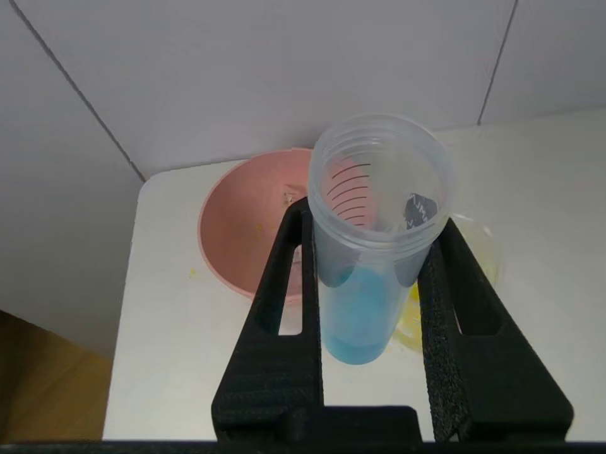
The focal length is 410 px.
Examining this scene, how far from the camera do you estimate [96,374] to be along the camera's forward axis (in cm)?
111.5

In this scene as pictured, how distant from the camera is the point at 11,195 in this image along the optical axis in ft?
1.602

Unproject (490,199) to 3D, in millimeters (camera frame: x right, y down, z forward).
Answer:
(200, -29, 419)

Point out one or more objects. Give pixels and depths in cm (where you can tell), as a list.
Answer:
- beaker (478, 243)
- tube (363, 296): 11.3 cm

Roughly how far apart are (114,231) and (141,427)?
306 millimetres

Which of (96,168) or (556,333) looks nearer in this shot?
(556,333)

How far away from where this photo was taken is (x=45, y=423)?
108.0cm

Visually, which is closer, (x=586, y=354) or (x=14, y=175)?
(x=586, y=354)

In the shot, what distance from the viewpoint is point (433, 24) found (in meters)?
0.355

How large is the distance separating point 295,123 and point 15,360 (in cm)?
119.3

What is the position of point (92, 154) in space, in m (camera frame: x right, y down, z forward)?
(-0.223, -0.077, 0.446)

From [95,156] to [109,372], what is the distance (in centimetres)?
85.8

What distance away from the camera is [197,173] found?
483 mm

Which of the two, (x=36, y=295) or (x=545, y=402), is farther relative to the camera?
(x=36, y=295)

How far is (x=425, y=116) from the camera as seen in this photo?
0.453 m

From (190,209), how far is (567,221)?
0.400 meters

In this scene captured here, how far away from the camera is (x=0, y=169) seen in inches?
17.66

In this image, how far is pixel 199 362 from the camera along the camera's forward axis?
1.237 ft
